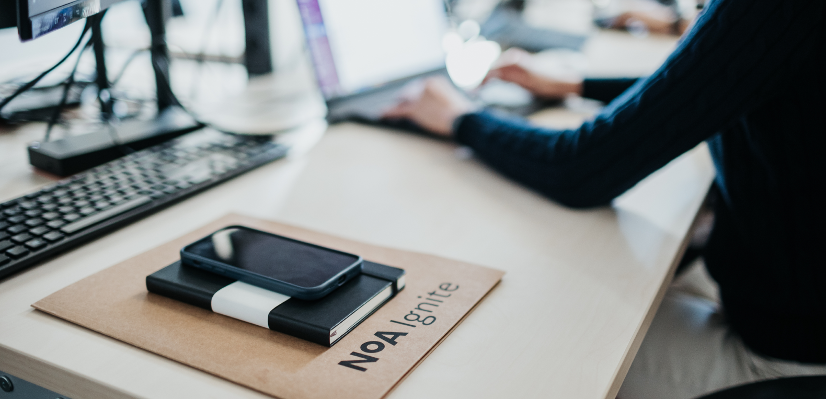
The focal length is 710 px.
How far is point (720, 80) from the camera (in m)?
0.746
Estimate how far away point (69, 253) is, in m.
0.720
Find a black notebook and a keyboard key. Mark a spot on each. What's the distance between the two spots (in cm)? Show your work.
Black notebook: pixel (280, 306), depth ≈ 61.8 cm
Keyboard key: pixel (105, 215), depth ≈ 76.6 cm
Offset across the image ≈ 22.9 cm
Depth offset = 76.6 − 61.8 = 14.8 cm
Straight-line distance = √(offset across the image² + depth offset²) = √(22.9² + 14.8²) = 27.3 cm
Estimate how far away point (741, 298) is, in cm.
87.0
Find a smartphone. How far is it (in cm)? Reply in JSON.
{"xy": [272, 262], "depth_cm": 65.7}
